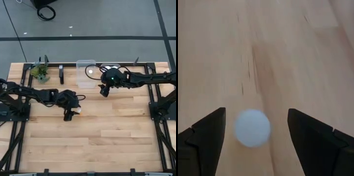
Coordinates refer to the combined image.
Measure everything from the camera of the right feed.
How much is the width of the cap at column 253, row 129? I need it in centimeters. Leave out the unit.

2.6

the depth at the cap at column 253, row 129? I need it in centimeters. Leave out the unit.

11.3

